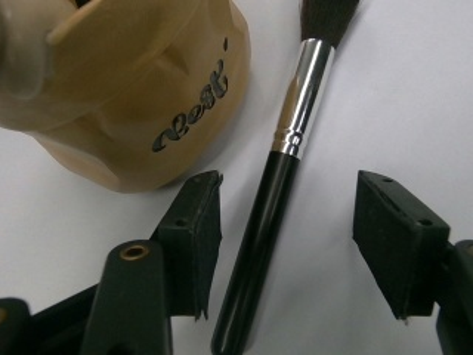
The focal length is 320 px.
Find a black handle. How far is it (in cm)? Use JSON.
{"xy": [241, 298], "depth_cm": 10.8}
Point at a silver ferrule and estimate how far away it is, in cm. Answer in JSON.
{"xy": [308, 85], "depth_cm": 11.9}
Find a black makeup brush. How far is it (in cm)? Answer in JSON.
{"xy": [327, 15], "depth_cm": 11.9}
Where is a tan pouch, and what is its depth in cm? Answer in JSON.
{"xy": [129, 111], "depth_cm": 7.9}
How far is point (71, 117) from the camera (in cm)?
7.0
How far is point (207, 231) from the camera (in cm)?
8.1
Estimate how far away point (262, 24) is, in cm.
13.9
